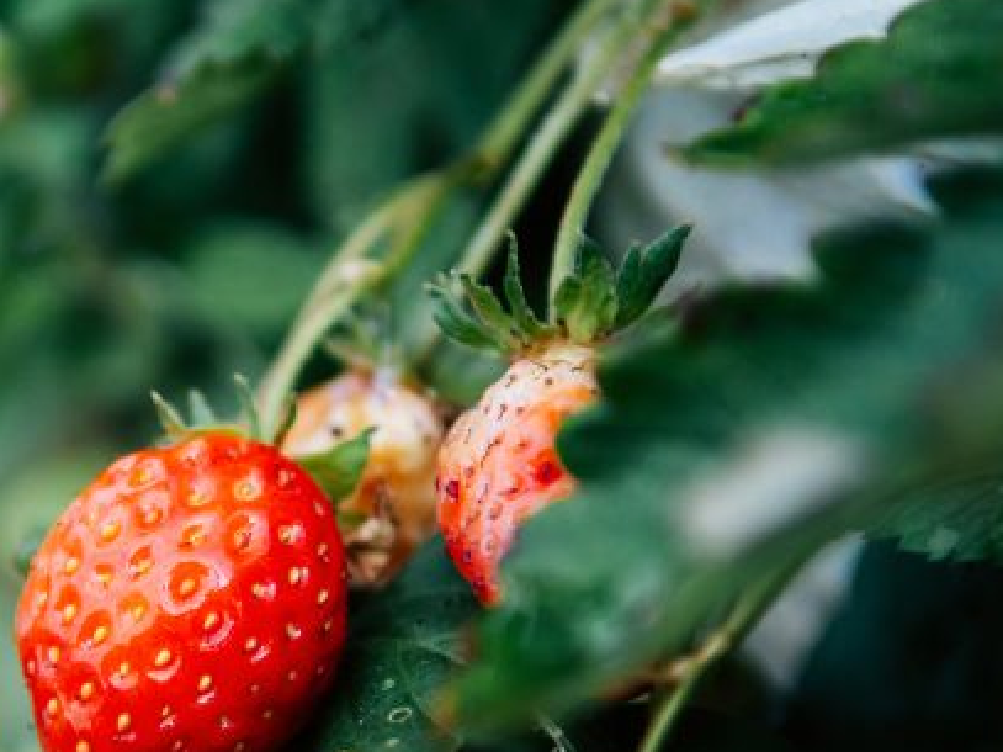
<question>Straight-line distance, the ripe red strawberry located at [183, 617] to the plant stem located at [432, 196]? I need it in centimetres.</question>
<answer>6.9 centimetres.</answer>
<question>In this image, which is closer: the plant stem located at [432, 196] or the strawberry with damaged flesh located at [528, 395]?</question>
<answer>The strawberry with damaged flesh.</answer>
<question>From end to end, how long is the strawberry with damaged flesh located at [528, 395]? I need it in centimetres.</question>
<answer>2.9 centimetres.</answer>
